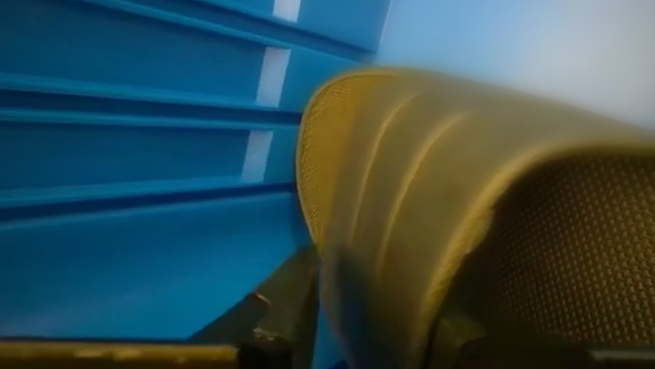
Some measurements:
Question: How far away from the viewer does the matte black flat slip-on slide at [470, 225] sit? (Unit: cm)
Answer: It's about 7.5cm away.

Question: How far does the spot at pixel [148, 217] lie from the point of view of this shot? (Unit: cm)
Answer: That's 12.8cm.

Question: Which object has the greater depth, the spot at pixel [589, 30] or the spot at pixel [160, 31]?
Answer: Probably the spot at pixel [589, 30].

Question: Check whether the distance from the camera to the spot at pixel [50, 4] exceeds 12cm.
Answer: No

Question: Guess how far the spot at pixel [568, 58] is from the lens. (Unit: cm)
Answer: Somewhere near 14.6cm.

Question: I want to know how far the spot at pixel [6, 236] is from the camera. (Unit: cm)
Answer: The spot at pixel [6, 236] sits about 10.1cm away.

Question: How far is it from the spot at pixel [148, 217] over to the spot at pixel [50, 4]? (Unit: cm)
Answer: Roughly 6.6cm.

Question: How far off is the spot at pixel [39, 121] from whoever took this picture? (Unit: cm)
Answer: It's about 9.3cm away.

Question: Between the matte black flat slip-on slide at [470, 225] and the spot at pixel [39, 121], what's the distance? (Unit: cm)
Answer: It's about 10.0cm.

